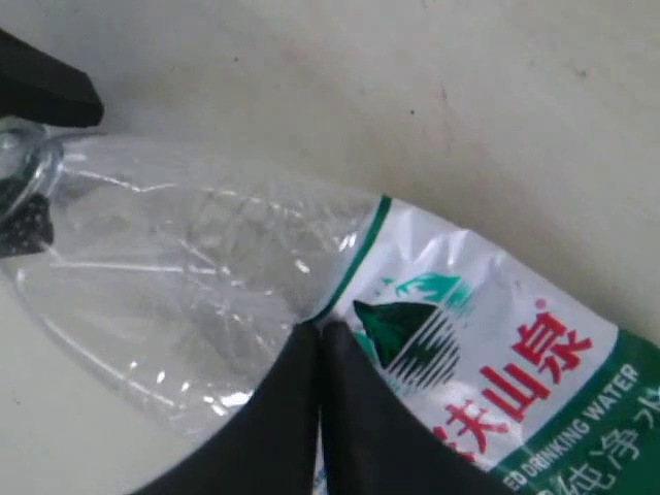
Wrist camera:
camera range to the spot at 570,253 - 0.104 m.
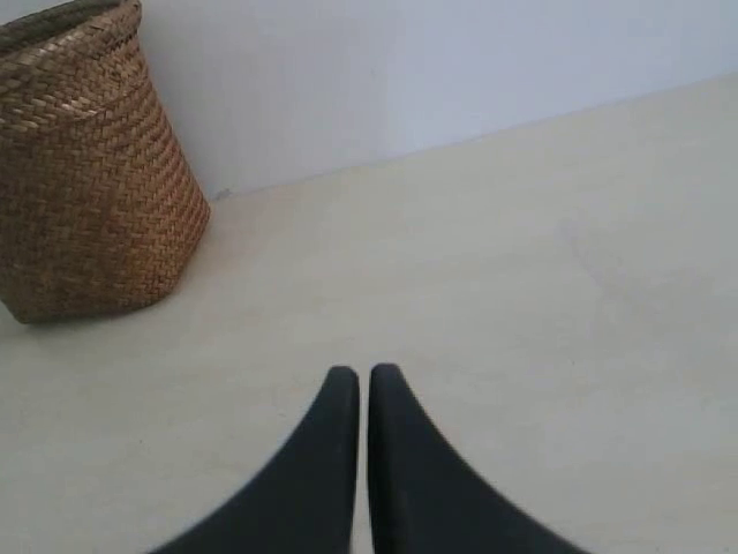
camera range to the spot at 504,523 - 0.065 m.
